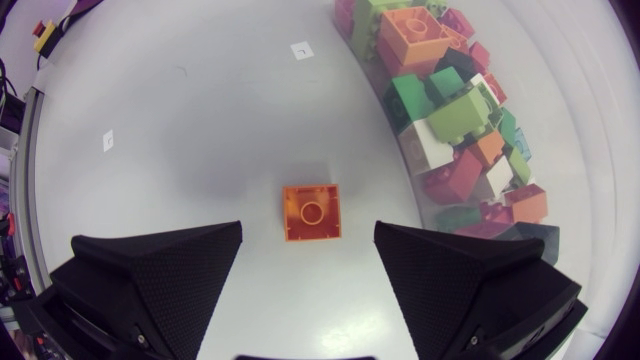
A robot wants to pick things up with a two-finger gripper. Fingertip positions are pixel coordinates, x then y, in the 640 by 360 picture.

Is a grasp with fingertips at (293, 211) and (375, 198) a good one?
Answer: No

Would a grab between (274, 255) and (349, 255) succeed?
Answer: No

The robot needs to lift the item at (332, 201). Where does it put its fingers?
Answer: [[268, 215], [352, 209]]

